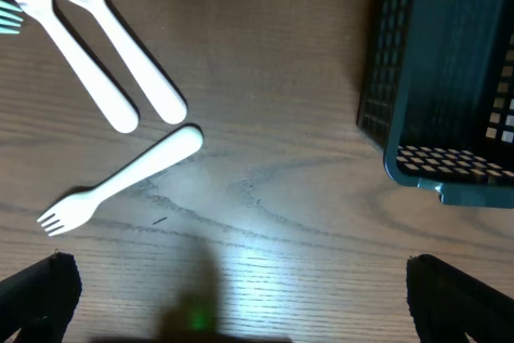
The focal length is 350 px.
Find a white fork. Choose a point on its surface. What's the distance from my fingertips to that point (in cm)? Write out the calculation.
Where the fingertips would meet: at (234, 273), depth ≈ 9.5 cm
White fork: at (73, 211), depth ≈ 29.6 cm
Ahead = object depth - fingertip depth = 29.6 - 9.5 = 20.1 cm
Right of the fingertips ≈ -13.8 cm
Down from the fingertips ≈ 1.9 cm
Distance = √(ahead² + right² + down²) = √(20.1² + (-13.8)² + 1.9²) = 24.5 cm
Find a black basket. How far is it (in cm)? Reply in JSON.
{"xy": [469, 116], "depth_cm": 29.7}
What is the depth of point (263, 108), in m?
0.290
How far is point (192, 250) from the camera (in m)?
0.315
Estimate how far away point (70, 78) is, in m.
0.276
